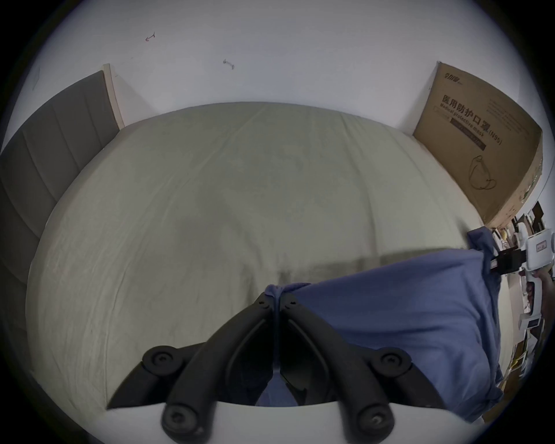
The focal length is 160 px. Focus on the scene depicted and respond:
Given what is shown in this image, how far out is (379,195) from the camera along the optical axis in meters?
0.23

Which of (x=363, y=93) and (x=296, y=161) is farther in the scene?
(x=363, y=93)

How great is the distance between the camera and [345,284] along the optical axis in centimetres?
14.0

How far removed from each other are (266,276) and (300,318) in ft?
0.25

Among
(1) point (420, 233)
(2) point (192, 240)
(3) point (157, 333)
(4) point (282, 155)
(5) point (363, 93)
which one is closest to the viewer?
(3) point (157, 333)

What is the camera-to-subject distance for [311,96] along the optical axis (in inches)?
20.91

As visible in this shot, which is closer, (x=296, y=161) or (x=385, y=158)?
(x=296, y=161)

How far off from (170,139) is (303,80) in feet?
1.73

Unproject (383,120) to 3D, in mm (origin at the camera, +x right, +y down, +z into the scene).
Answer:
(507, -489, 578)

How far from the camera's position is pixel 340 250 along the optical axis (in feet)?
0.55

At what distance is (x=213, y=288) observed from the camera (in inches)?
5.29

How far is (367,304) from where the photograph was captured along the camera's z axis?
0.13 m

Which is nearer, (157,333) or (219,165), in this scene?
(157,333)

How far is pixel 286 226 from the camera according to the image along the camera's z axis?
181 mm

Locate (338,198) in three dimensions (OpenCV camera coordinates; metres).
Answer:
(0.083, -0.033, 0.215)

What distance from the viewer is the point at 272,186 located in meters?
0.22

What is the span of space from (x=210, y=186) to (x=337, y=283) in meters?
0.20

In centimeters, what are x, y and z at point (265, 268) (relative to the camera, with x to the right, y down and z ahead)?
(-1.1, 4.3, 15.0)

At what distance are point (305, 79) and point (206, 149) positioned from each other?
520 millimetres

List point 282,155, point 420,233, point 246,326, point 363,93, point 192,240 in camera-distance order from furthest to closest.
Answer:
point 363,93, point 282,155, point 420,233, point 192,240, point 246,326

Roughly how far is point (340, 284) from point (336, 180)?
16.3cm

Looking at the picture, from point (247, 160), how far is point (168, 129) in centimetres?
34.0

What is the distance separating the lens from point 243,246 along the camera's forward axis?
16.2 centimetres
